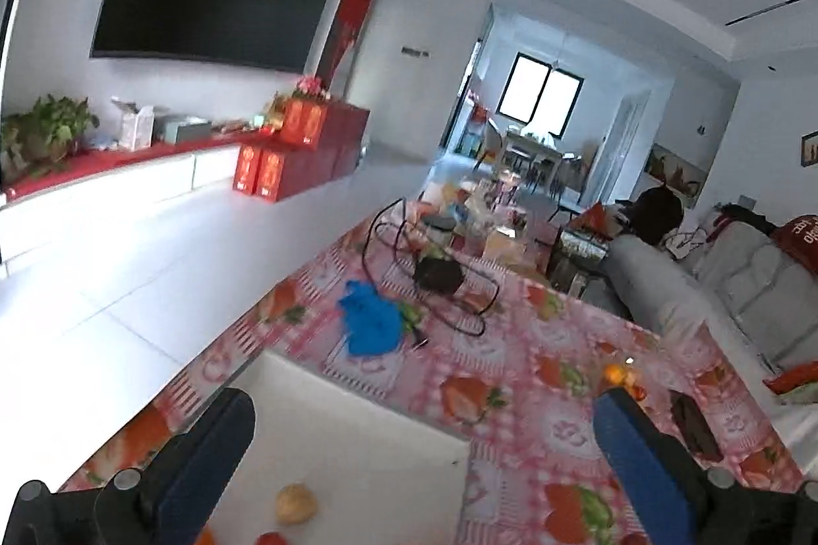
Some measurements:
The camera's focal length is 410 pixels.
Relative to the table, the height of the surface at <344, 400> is 2 cm.
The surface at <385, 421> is 2 cm above the table.
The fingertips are 20 cm off the table.
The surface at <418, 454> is 0 cm above the table.
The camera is 28 cm above the table.
